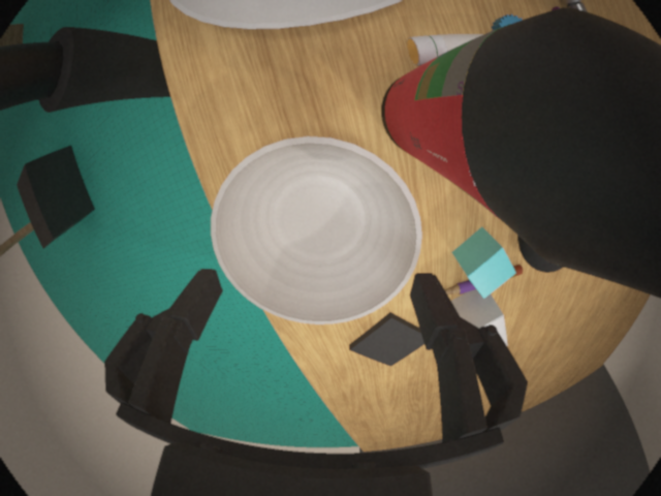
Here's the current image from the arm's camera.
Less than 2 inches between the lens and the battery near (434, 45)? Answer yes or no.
no

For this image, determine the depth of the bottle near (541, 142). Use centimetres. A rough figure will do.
roughly 2 centimetres

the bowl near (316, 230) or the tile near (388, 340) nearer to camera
the bowl

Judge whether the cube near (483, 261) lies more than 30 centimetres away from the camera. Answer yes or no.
no

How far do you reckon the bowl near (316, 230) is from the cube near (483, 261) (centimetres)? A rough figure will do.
roughly 12 centimetres

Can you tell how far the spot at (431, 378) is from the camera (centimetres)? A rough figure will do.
roughly 28 centimetres

